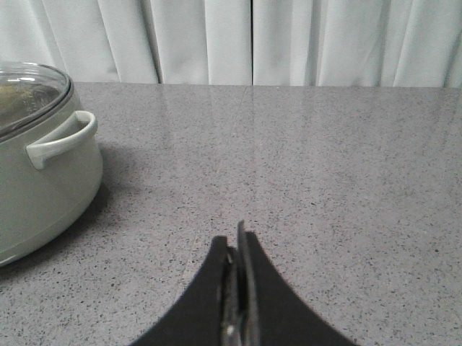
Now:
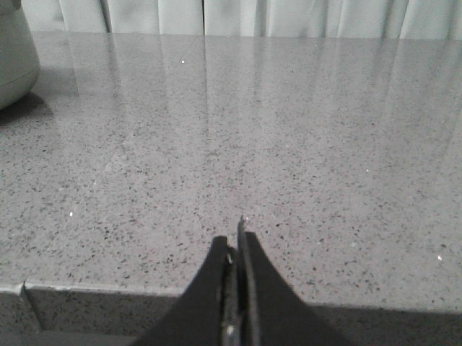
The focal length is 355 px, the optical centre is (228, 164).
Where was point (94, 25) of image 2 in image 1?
[146, 77]
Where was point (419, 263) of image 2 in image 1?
out of view
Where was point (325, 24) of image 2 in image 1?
[380, 73]
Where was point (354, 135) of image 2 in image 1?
[416, 269]
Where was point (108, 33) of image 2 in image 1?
[159, 84]
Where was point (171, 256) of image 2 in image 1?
out of view
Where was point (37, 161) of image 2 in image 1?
[108, 299]
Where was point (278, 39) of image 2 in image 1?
[329, 88]
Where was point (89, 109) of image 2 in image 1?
[150, 215]
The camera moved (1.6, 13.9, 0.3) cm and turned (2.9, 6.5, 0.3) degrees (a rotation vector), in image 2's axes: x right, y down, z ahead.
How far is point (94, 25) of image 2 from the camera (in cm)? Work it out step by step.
Match in image 1: (146, 77)
Lens distortion: small
Without the rotation = (146, 77) rotated by (-2.9, -6.5, -0.3) degrees = (103, 94)
Shift in y = 94 − 25 = 69 px
Pixels from centre = 94 − 164 = -70 px
Depth = (focal length × move down − pixels from centre × move ahead) ÷ shift = (355 × 13.9 − (-70) × 0.3) ÷ 69 = (4934.5 − (-21)) ÷ 69 = 4955.5 ÷ 69 = 71.8 cm
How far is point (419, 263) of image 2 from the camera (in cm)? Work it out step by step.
Match in image 1: out of view, so can't triangulate
Depth by eye ≈ 19.9 cm
